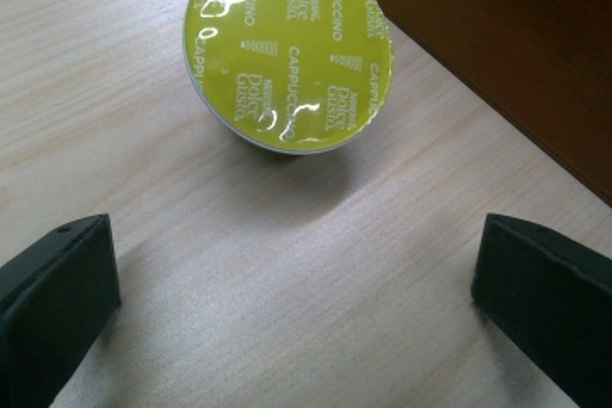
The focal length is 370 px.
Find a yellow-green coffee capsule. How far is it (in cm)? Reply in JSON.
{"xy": [289, 56], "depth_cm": 8.9}
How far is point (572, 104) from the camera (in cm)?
10.4
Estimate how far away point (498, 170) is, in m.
0.12
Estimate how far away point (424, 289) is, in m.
0.10
